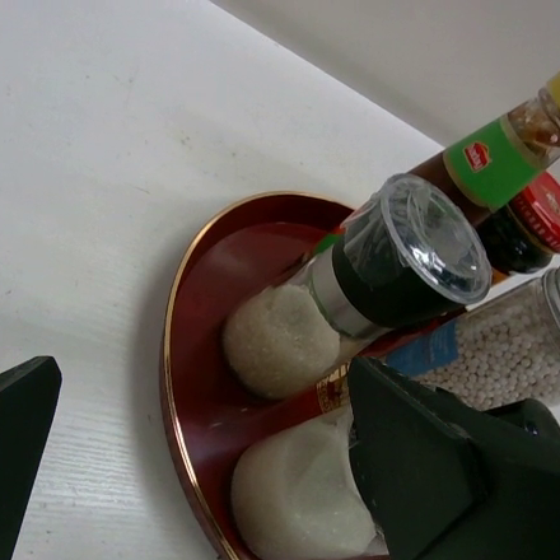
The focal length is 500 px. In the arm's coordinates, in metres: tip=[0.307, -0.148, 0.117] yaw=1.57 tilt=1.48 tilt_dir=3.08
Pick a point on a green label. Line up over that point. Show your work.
Green label: pixel (490, 164)
Spot straight below the gripper: (85, 458)
Error right in the image ≈ 0.130 m
Error up in the image ≈ 0.121 m
Image right, in the arm's axes = (cos(yaw), sin(yaw)) = (cos(1.57), sin(1.57)) = (0.001, 1.000)
Image up, in the arm's axes = (-sin(yaw), cos(yaw)) = (-1.000, 0.001)
Move = error right · image right + error up · image up = 0.130 · (0.001, 1.000) + 0.121 · (-1.000, 0.001) = (-0.121, 0.130) m
Goal = tip + move = (0.307, -0.148) + (-0.121, 0.130) = (0.186, -0.018) m
Length of the move = √((-0.121)² + 0.130²) = 0.178 m
Lined up before moving (within 0.02 m)? 0.178 ≥ 0.02, so no
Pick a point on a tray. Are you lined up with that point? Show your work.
Tray: pixel (261, 234)
Spot straight below the gripper: (85, 458)
Error right in the image ≈ 0.099 m
Error up in the image ≈ 0.171 m
Image right, in the arm's axes = (cos(yaw), sin(yaw)) = (cos(1.57), sin(1.57)) = (0.001, 1.000)
Image up, in the arm's axes = (-sin(yaw), cos(yaw)) = (-1.000, 0.001)
Move = error right · image right + error up · image up = 0.099 · (0.001, 1.000) + 0.171 · (-1.000, 0.001) = (-0.171, 0.099) m
Goal = tip + move = (0.307, -0.148) + (-0.171, 0.099) = (0.136, -0.049) m
Length of the move = √((-0.171)² + 0.099²) = 0.198 m
Lined up (within 0.02 m)? 0.198 ≥ 0.02, so no
